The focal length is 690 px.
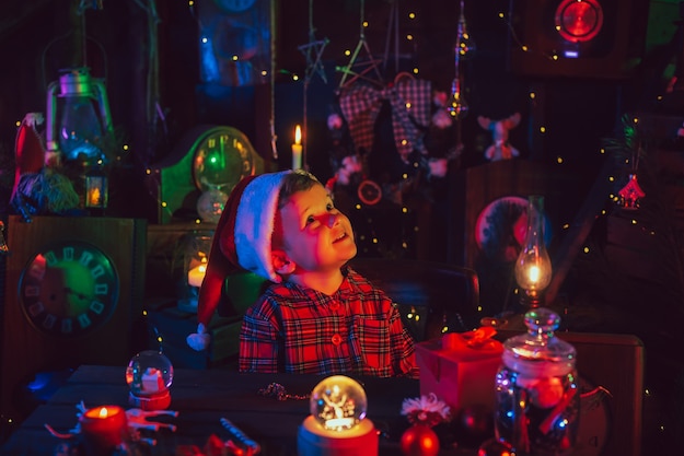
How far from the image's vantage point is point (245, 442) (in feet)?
4.69

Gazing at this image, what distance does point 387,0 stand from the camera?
514cm

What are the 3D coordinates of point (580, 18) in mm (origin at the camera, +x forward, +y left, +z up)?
(4236, -1471, 1295)

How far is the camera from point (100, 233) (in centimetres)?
354

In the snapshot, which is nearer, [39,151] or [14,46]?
[39,151]

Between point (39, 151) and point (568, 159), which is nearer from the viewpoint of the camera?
point (39, 151)

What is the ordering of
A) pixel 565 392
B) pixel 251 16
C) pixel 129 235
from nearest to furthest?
pixel 565 392 < pixel 129 235 < pixel 251 16

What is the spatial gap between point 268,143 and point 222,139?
74cm

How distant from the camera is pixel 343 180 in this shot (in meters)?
5.30

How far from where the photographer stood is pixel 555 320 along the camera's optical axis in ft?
4.40

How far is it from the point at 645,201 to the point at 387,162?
8.32 feet

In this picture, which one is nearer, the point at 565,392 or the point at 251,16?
the point at 565,392

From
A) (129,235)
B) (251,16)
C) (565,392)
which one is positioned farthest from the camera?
(251,16)

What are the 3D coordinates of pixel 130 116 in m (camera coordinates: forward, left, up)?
(5.09, 1.56, 0.83)

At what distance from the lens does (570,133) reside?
16.6ft

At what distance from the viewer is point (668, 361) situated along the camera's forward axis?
9.75ft

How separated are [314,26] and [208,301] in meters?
3.60

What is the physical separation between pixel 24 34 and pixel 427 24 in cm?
289

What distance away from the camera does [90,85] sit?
396 cm

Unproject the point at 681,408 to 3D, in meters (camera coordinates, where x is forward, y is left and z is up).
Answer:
(2.64, -1.30, -0.69)

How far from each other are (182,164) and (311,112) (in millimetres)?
1483

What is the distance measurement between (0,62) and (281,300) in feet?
11.6

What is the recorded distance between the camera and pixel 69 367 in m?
3.49
